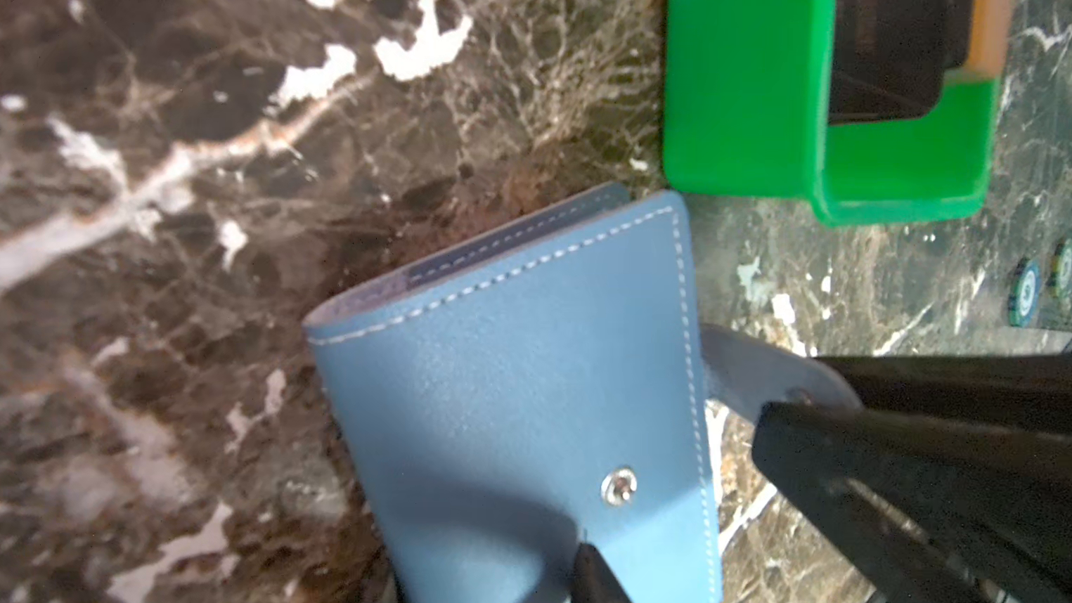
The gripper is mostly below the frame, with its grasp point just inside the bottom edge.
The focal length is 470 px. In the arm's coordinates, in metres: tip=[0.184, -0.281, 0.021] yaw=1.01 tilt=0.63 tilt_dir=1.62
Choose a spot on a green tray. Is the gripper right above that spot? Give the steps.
Green tray: at (750, 140)
Spot straight below the gripper: (476, 573)
Offset right in the image ≈ 0.055 m
Offset up in the image ≈ 0.080 m
Image right, in the arm's axes = (cos(yaw), sin(yaw)) = (cos(1.01), sin(1.01)) = (0.532, 0.847)
Image up, in the arm's axes = (-sin(yaw), cos(yaw)) = (-0.847, 0.532)
Move = offset right * image right + offset up * image up = 0.055 * (0.532, 0.847) + 0.080 * (-0.847, 0.532) = (-0.038, 0.089) m
Target = tip + move = (0.184, -0.281) + (-0.038, 0.089) = (0.146, -0.192) m
Distance to move = sqrt((-0.038)^2 + 0.089^2) = 0.097 m
Lined up (within 0.02 m)? 0.097 >= 0.02, so no
